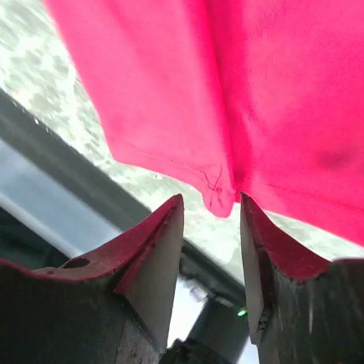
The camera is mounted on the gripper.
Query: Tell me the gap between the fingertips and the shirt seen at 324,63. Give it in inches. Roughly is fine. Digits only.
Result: 3
